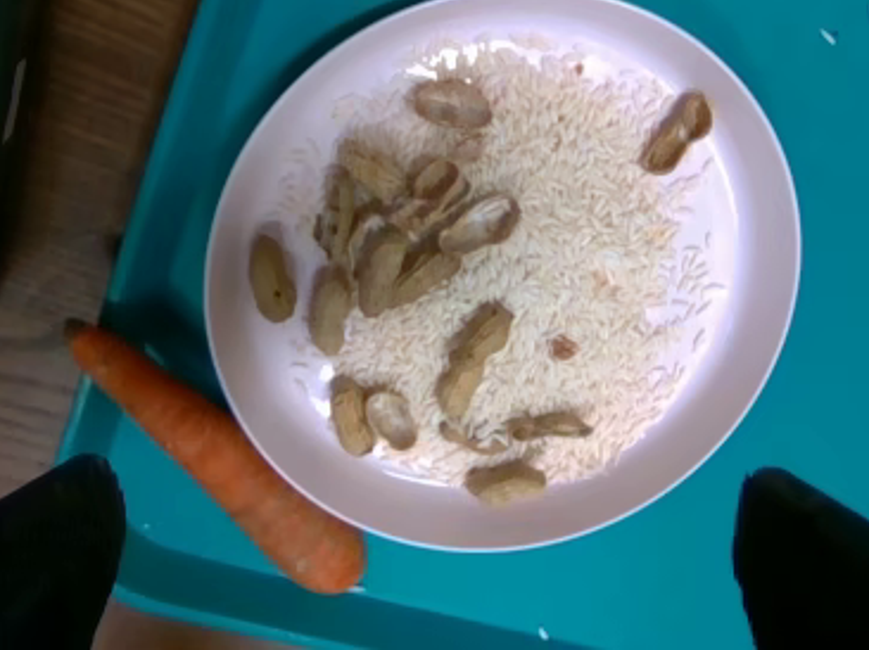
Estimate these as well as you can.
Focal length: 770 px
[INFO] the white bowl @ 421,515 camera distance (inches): 10
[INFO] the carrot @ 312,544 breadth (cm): 2
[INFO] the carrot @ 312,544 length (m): 0.12
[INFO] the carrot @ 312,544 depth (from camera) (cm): 25
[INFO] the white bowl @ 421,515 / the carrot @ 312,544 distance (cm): 4
